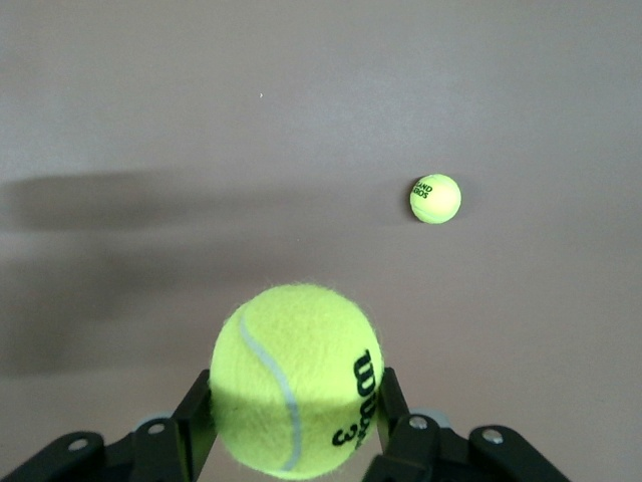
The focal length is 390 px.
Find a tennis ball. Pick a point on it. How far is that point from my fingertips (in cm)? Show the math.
Where the fingertips would meet: at (297, 384), depth ~ 16.4 cm
Tennis ball: at (297, 369), depth ~ 11.8 cm
Forward = object depth - fingertip depth = 11.8 - 16.4 = -4.6 cm
Right of the fingertips ~ 0.3 cm
Down from the fingertips ~ -2.1 cm
Straight-line distance = sqrt(forward**2 + right**2 + down**2) = sqrt((-4.6)**2 + 0.3**2 + (-2.1)**2) = 5.1 cm
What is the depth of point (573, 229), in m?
0.580
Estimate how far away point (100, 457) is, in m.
0.104
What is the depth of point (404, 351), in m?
0.621
